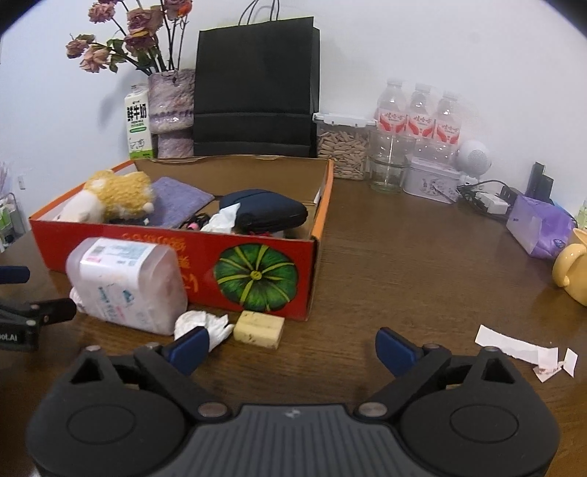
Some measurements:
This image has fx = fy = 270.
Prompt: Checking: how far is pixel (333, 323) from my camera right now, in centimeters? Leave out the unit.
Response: 20.6

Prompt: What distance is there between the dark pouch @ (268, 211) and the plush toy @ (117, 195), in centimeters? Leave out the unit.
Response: 18.2

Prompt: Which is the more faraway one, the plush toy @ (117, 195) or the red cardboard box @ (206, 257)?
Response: plush toy

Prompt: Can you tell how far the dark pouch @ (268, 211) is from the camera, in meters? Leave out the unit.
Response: 0.258

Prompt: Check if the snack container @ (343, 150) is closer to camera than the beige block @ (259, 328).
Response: nope

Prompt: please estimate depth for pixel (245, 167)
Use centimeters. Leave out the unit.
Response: 37.1

